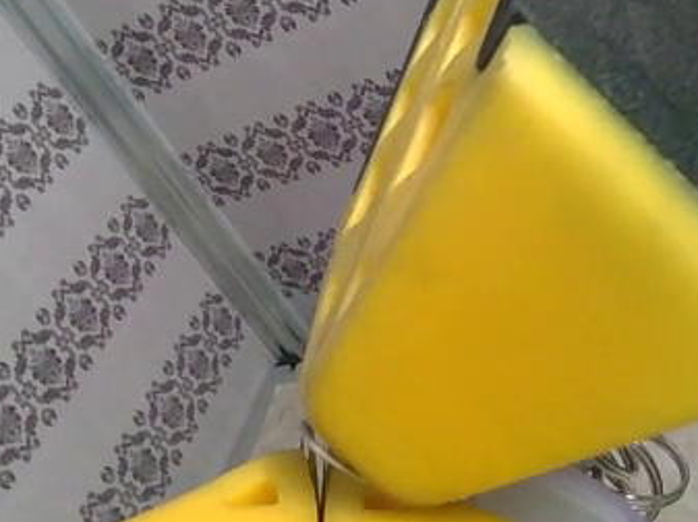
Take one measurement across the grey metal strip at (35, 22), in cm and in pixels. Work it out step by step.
True size ≈ 4.6 cm
Edges: (21, 34), (62, 2)
Size in the image = √((62 - 21)² + (34 - 2)²) = 52 px
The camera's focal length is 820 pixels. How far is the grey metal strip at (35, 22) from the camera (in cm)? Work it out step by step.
Depth = focal length · true size / size in the image = 820 · 4.6 / 52 = 72.5 cm
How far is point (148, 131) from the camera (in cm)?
78.8
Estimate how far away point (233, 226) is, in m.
0.846
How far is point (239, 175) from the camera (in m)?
0.798
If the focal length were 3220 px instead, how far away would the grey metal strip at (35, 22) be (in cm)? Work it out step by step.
Depth = focal length · true size / size in the image = 3220 · 4.6 / 52 = 284.8 cm
